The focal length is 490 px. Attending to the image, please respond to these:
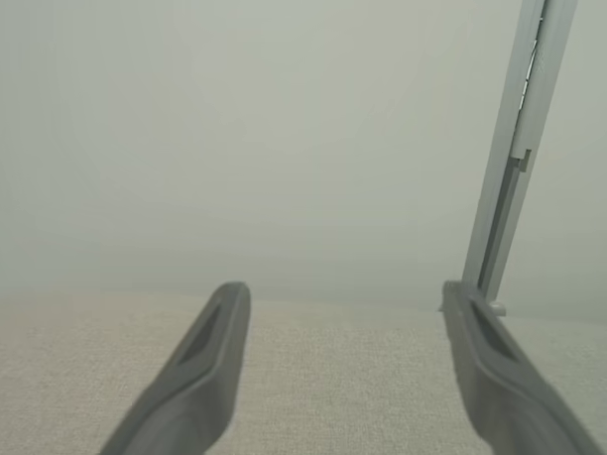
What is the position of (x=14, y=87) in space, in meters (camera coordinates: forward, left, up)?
(0.712, 0.393, 0.191)

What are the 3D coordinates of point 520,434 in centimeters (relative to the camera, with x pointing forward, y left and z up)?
(6.3, -3.0, -2.9)

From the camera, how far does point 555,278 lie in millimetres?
766

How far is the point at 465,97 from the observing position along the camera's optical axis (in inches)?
27.47

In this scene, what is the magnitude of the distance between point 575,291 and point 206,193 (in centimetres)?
62.3

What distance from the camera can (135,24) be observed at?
0.685 metres

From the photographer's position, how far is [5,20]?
668 millimetres

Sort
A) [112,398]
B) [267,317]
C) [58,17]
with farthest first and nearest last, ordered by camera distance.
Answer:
[58,17], [267,317], [112,398]

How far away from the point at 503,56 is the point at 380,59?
0.176m

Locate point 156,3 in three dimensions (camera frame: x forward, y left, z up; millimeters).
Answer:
(672, 190, 293)

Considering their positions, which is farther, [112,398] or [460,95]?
[460,95]

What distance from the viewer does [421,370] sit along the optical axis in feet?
1.230

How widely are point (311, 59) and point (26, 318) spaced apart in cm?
48.0

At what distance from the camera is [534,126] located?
0.702m

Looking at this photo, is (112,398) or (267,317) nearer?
(112,398)

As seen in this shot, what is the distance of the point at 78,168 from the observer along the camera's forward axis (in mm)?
751

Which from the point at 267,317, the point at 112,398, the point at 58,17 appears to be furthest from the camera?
the point at 58,17

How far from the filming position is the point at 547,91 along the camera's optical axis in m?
0.688

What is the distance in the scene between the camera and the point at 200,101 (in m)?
0.720

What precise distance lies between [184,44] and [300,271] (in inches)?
14.37

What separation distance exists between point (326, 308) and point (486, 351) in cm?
40.2

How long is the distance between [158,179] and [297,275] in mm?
253
